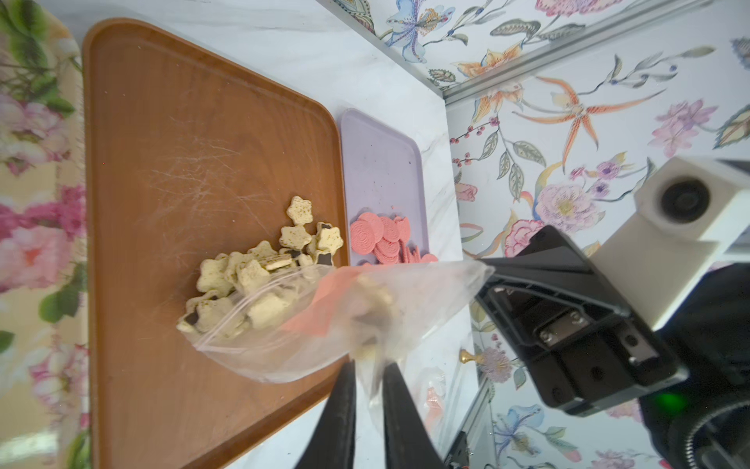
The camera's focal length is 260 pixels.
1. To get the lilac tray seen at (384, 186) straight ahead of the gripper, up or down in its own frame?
Down
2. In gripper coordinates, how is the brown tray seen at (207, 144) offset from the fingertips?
Left 13.7 centimeters; up 4.8 centimeters; forward 16.3 centimeters
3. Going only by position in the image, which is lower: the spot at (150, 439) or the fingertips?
The spot at (150, 439)
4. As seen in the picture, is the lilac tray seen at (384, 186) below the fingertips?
No
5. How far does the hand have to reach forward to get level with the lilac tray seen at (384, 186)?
About 34.1 centimeters
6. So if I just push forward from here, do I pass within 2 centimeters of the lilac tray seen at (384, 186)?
No
